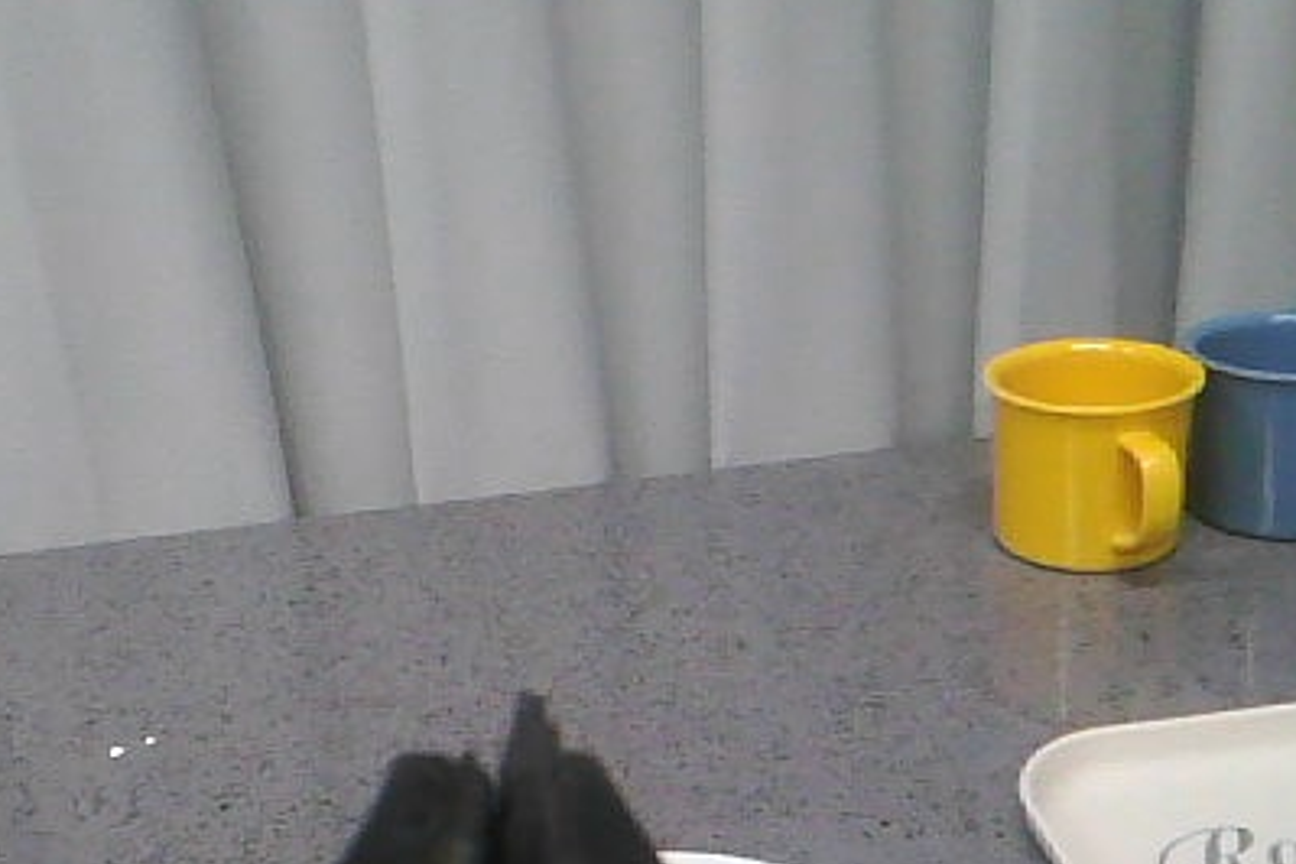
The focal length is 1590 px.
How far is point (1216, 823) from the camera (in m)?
0.45
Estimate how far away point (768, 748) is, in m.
0.52
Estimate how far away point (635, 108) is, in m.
0.67
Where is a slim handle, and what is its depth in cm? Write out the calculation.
Position in the image: (1161, 482)
Opposite edges: (1145, 545), (1152, 432)
Size in pixels = sqrt((1152 - 1145)^2 + (545 - 432)^2) = 113 px
Actual size: about 4.3 cm
Depth = focal length * actual size / size in pixels = 1590 * 4.3 / 113 = 60.5 cm
